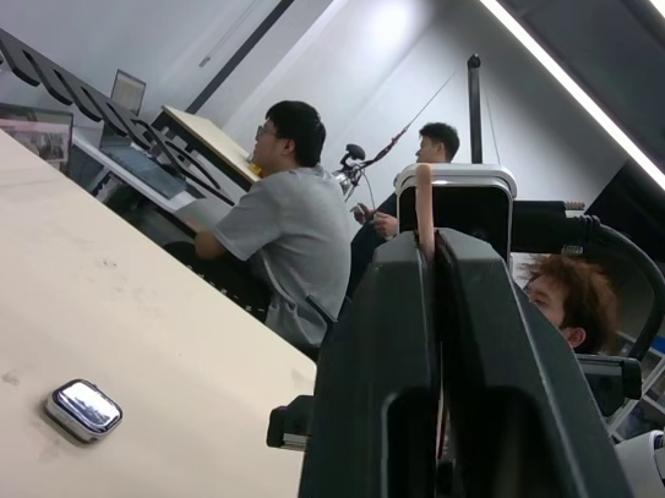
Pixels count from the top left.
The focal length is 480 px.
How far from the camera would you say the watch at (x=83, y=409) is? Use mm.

265 mm

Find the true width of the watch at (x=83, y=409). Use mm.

38 mm

